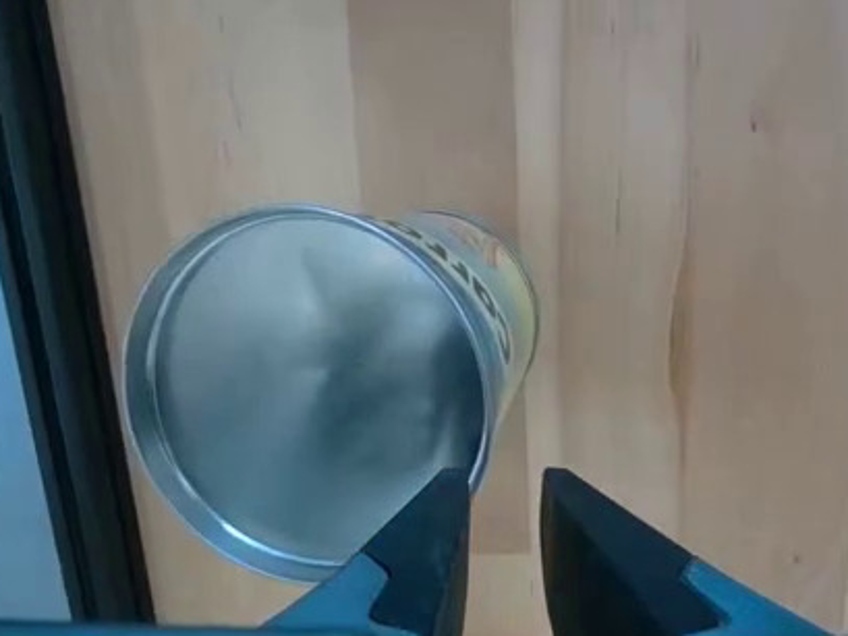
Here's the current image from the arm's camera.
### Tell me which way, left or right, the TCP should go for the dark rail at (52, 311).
left

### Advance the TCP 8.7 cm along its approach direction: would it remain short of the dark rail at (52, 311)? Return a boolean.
True

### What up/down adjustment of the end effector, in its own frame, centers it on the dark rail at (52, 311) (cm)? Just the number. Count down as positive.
-0.1

